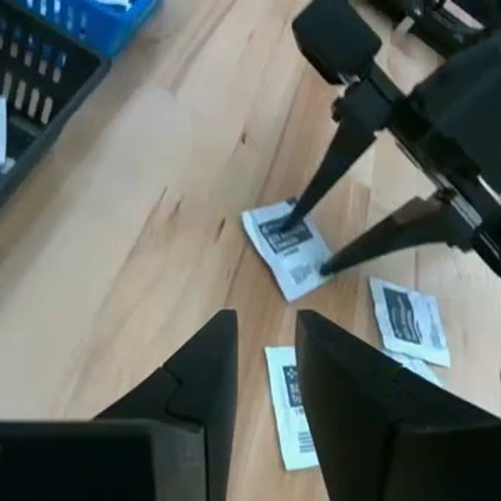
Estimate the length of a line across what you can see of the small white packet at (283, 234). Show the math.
Physical size: about 5.6 cm
Opposite edges: (266, 206), (315, 287)
Apparent size = sqrt((315 - 266)^2 + (287 - 206)^2) = 95 px
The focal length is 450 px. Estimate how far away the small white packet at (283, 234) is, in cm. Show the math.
Depth = focal length * physical size / apparent size = 450 * 5.6 / 95 = 26.5 cm
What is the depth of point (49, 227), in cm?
20.6
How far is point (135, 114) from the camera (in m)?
0.263
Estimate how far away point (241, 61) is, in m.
0.336
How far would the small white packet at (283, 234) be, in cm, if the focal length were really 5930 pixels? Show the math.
Depth = focal length * physical size / apparent size = 5930 * 5.6 / 95 = 349.6 cm
